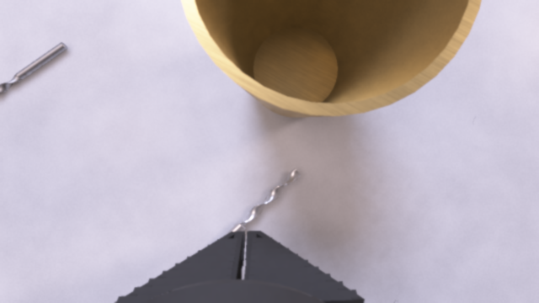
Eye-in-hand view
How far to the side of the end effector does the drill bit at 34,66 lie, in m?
0.116 m to the left.
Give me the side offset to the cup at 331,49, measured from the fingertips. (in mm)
46 mm to the right.
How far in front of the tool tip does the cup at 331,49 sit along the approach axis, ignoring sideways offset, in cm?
Around 7.1 cm.
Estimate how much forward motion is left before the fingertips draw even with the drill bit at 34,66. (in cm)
Around 6.9 cm.
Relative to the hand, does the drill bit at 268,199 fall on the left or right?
Right.
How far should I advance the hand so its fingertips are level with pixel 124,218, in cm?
Around 3.0 cm.
